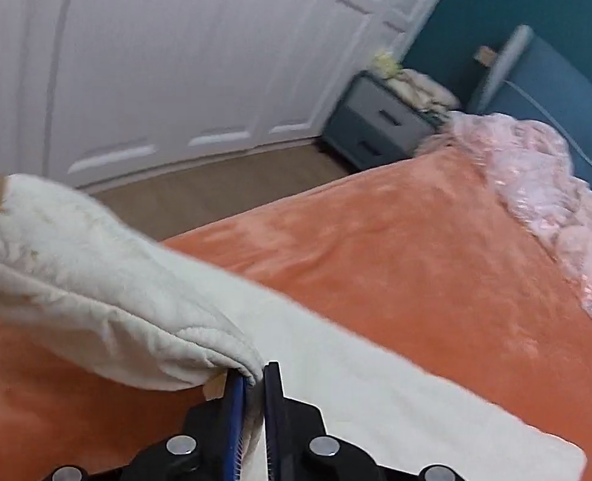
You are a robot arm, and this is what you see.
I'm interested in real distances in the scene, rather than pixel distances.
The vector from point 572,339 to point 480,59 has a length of 134.0 cm.
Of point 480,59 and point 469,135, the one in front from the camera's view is point 469,135.
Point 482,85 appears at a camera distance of 136.7 cm.
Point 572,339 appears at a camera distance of 67.5 cm.
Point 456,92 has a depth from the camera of 155.3 cm.
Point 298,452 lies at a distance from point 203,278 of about 18.6 cm.
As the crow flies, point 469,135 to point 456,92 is 51.4 cm.
